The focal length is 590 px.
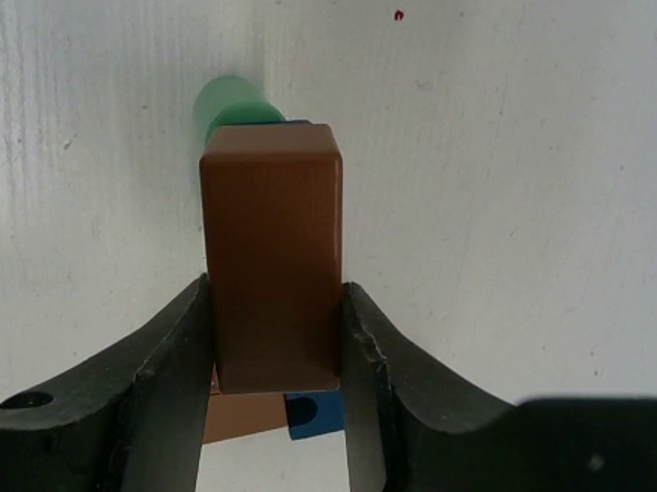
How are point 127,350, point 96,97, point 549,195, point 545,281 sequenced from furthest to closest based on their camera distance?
point 545,281, point 549,195, point 96,97, point 127,350

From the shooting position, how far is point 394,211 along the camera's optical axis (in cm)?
27.8

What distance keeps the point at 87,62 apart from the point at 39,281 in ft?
0.317

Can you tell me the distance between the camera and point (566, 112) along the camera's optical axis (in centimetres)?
28.1

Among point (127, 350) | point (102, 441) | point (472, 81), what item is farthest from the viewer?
point (472, 81)

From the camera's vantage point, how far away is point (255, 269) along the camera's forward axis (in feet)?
0.415

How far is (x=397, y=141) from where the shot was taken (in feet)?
0.869

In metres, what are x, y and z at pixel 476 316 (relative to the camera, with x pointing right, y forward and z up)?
(0.078, 0.316, -0.037)

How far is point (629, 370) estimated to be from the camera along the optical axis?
0.362 metres

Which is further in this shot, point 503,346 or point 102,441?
point 503,346

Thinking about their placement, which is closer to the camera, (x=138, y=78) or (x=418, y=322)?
(x=138, y=78)

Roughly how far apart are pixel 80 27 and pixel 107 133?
1.63 inches

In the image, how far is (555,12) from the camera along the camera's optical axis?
26.0cm

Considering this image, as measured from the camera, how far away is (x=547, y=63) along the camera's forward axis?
268 millimetres

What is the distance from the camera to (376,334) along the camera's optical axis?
10.5 cm

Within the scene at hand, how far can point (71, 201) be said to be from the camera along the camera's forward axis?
238mm

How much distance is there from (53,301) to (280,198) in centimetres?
17.6

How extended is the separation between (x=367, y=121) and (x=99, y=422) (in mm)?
212

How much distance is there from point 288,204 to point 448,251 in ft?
0.614

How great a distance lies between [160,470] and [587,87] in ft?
0.867

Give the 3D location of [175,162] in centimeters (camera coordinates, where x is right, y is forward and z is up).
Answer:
(-6.4, 24.3, 3.5)

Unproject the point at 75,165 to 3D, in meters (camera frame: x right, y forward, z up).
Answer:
(-0.103, 0.233, 0.033)

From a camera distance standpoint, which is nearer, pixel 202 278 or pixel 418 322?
pixel 202 278
